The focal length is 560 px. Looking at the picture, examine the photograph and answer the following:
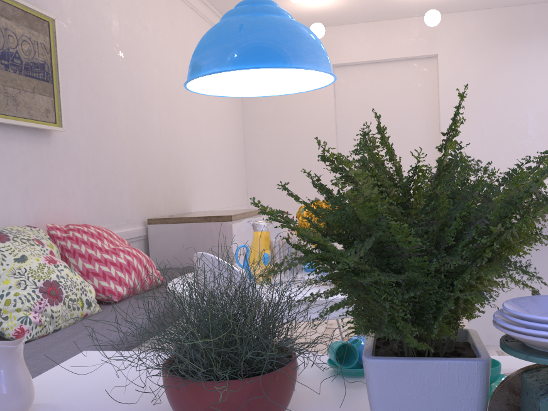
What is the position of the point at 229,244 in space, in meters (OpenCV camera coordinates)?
(-0.32, 0.28, 4.01)

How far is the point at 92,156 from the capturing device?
11.5 feet

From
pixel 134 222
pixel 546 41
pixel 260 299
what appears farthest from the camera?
pixel 546 41

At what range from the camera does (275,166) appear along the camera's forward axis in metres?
6.98

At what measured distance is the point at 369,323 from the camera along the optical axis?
2.59ft

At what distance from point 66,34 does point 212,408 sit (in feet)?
9.81

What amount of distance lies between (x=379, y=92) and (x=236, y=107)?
5.75 ft

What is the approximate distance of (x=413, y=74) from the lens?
671 cm

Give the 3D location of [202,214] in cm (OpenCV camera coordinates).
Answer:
(-56, 7, 437)

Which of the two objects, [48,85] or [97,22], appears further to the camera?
[97,22]

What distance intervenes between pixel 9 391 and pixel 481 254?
0.84 m

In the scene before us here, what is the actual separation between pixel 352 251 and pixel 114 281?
232cm

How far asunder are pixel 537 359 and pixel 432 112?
641 cm

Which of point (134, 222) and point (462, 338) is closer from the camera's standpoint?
point (462, 338)

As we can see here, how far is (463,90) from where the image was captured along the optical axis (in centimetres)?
646

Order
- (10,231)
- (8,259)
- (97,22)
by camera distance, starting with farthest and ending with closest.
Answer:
(97,22)
(10,231)
(8,259)

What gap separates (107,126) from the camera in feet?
12.2

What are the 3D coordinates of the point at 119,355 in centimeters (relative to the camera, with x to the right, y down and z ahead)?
(-39, 38, 142)

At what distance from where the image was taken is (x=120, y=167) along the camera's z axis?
386 cm

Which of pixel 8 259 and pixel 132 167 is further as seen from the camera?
pixel 132 167

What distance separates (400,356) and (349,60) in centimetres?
630

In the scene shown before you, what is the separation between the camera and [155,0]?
180 inches

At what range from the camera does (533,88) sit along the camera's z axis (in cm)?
630
